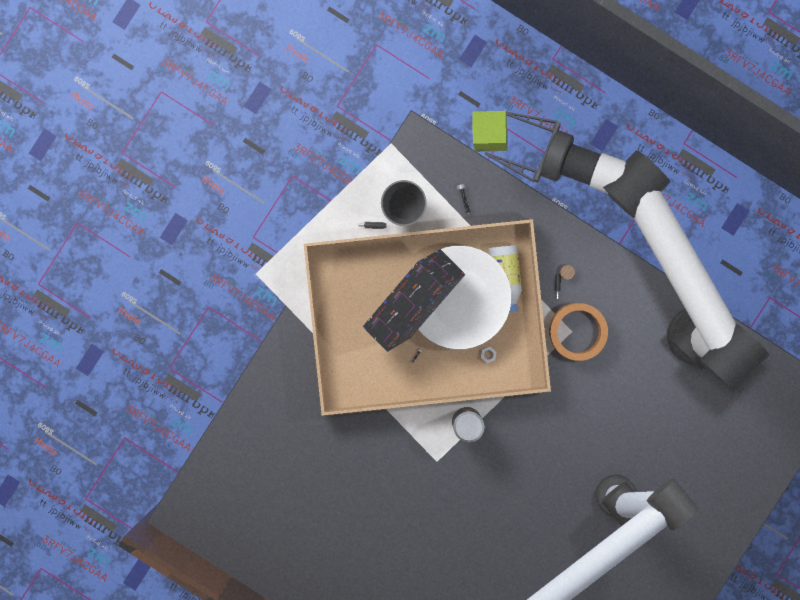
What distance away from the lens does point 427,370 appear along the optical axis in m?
4.007

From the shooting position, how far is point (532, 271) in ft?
13.136

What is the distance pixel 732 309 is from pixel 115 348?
4.195 feet

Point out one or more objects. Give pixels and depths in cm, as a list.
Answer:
- box (413,300): 383.4 cm
- cup (403,203): 400.1 cm

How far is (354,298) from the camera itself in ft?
13.142

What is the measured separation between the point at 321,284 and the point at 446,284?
0.946 feet

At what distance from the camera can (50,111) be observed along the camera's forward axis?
4683 mm

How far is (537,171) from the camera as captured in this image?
378.1 cm

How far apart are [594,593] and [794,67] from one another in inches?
50.66

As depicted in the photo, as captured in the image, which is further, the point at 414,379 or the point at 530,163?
the point at 530,163

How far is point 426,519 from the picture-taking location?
13.176ft

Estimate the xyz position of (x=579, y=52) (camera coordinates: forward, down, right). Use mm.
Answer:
(4606, -503, 365)

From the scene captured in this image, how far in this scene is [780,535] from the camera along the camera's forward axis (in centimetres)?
469.3

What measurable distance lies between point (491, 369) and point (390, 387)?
181 mm

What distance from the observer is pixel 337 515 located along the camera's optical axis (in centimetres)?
401.6

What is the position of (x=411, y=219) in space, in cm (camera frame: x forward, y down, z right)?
(395.1, -14.0, 2.0)

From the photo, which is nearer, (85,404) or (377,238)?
(377,238)
